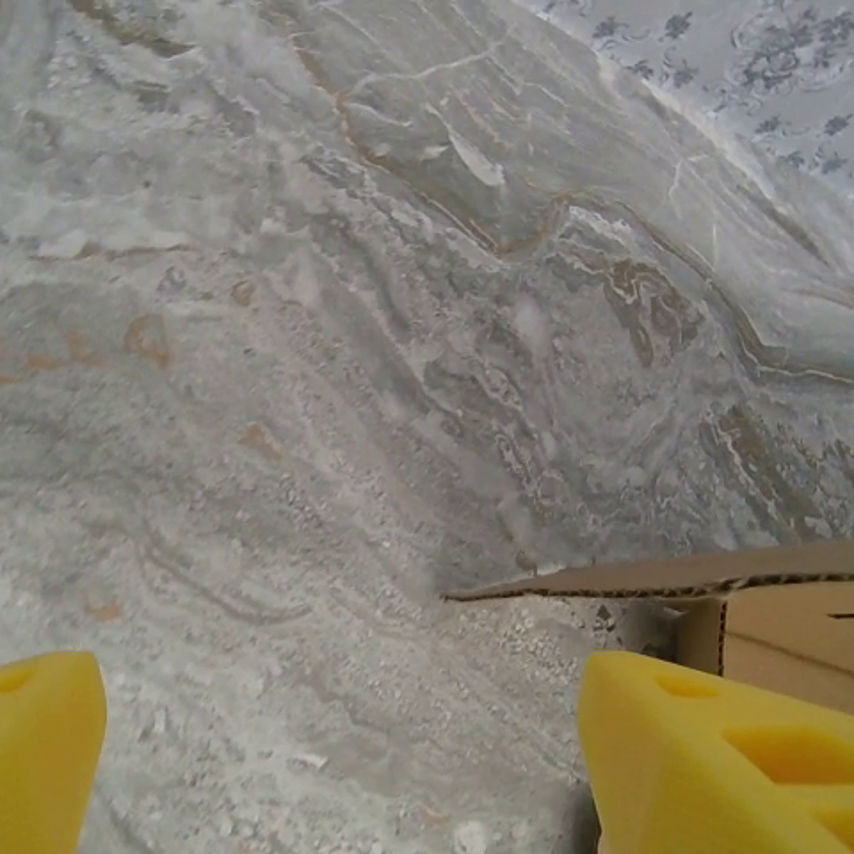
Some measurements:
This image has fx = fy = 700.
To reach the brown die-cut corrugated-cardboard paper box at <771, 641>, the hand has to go right.
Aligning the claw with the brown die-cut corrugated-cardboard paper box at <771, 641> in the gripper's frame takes 0.146 meters to the right and 0.093 meters down.
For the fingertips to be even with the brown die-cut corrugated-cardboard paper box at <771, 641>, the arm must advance 0.112 meters.
